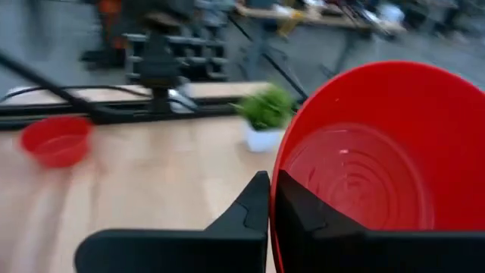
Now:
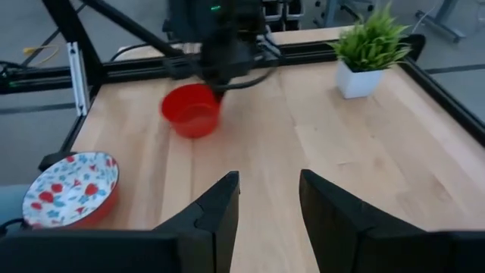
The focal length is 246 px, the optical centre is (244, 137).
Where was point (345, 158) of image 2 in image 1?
hidden
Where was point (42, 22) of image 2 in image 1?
out of view
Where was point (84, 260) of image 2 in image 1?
on the gripper
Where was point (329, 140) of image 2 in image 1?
[233, 194]
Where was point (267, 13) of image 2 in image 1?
[194, 55]
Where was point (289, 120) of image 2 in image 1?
[198, 173]
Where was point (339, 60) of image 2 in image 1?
[245, 119]
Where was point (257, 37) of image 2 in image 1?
[169, 91]
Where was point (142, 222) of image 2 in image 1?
out of view
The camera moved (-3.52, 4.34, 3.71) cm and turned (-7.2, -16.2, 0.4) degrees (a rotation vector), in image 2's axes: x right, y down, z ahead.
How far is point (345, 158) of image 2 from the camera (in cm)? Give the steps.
Match in image 1: hidden, so can't triangulate
Depth: about 40.7 cm
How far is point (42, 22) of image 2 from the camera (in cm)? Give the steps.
Match in image 1: out of view, so can't triangulate
Depth: about 291.8 cm
